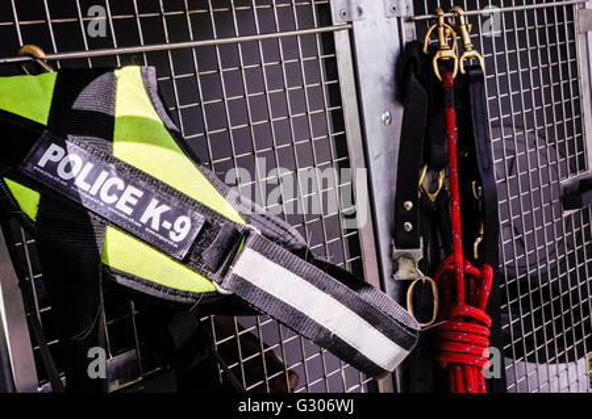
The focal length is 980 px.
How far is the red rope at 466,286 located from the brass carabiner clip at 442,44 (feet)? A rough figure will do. 1 foot
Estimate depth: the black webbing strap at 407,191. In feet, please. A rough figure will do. 4 feet
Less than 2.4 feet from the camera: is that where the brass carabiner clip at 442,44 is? Nope
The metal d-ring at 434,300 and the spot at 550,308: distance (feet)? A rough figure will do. 1 foot
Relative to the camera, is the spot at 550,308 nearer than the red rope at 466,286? Nope
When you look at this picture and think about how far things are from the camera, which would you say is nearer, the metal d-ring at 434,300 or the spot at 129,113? The spot at 129,113
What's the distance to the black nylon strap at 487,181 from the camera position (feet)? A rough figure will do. 4 feet
